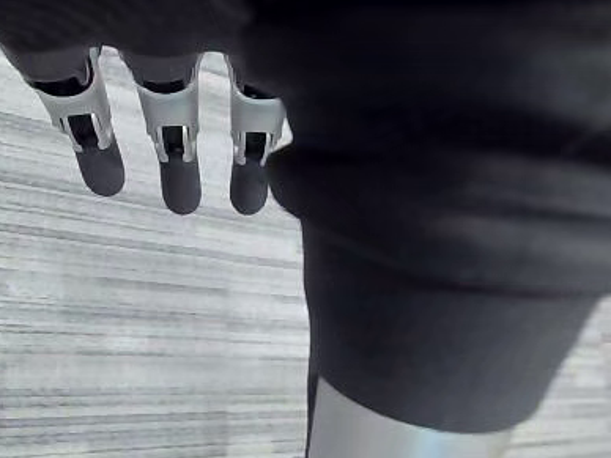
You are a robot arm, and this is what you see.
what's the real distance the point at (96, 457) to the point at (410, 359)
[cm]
Best guess: 57.6 cm.
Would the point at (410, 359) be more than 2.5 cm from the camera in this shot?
Yes
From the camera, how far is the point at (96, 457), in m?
It's about 0.513 m away.
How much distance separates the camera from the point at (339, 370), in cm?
Depth: 6.5 cm.
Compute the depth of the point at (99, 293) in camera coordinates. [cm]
About 55.1 cm.
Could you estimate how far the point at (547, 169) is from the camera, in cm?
It's 5.1 cm away.
